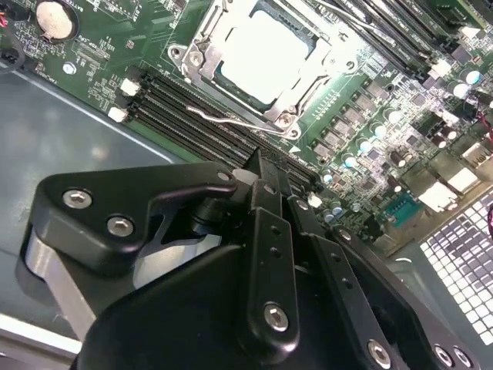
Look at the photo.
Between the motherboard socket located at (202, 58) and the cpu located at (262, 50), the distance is 0.037 metres.
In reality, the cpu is 0.047 metres wide.
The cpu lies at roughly 0.182 metres from the camera.
